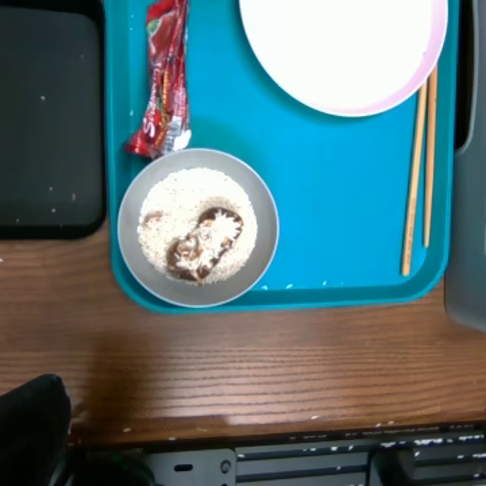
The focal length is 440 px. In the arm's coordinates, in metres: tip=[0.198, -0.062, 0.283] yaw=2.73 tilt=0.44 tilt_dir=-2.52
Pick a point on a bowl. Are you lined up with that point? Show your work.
Bowl: at (184, 294)
Where the gripper would land: (200, 261)
Offset right in the image: about -0.013 m
Offset up in the image: about -0.025 m
Image right, in the arm's axes = (cos(yaw), sin(yaw)) = (cos(2.73), sin(2.73)) = (-0.916, 0.400)
Image up, in the arm's axes = (-sin(yaw), cos(yaw)) = (-0.400, -0.916)
Move = offset right * image right + offset up * image up = -0.013 * (-0.916, 0.400) + (-0.025) * (-0.400, -0.916) = (0.022, 0.018) m
Target = tip + move = (0.198, -0.062) + (0.022, 0.018) = (0.220, -0.044) m
Length of the move = sqrt(0.022^2 + 0.018^2) = 0.028 m
Lined up (within 0.02 m)? 0.028 >= 0.02, so no
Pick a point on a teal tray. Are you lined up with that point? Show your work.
Teal tray: at (330, 161)
Where the gripper would land: (200, 261)
Offset right in the image: about 0.118 m
Offset up in the image: about 0.085 m
Image right, in the arm's axes = (cos(yaw), sin(yaw)) = (cos(2.73), sin(2.73)) = (-0.916, 0.400)
Image up, in the arm's axes = (-sin(yaw), cos(yaw)) = (-0.400, -0.916)
Move = offset right * image right + offset up * image up = 0.118 * (-0.916, 0.400) + 0.085 * (-0.400, -0.916) = (-0.142, -0.031) m
Target = tip + move = (0.198, -0.062) + (-0.142, -0.031) = (0.056, -0.093) m
Length of the move = sqrt((-0.142)^2 + (-0.031)^2) = 0.145 m
Lined up (within 0.02 m)? 0.145 >= 0.02, so no
